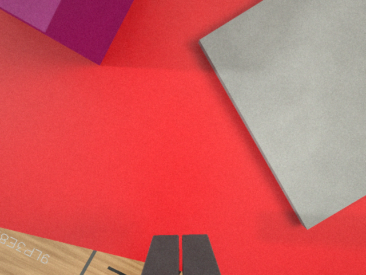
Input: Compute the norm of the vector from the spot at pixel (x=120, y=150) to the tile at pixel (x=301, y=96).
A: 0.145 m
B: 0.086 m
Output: B
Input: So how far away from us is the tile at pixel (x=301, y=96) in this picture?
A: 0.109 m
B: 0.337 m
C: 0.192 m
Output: A
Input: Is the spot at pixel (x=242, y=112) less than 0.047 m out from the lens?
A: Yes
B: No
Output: B
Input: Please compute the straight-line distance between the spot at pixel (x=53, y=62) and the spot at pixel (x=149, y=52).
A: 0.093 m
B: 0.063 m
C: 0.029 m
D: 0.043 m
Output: D
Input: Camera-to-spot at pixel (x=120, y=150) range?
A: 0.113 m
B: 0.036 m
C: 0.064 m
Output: A
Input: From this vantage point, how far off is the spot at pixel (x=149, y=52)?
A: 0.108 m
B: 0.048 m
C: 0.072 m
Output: A
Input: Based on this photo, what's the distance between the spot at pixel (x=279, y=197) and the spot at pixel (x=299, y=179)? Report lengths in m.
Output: 0.013 m
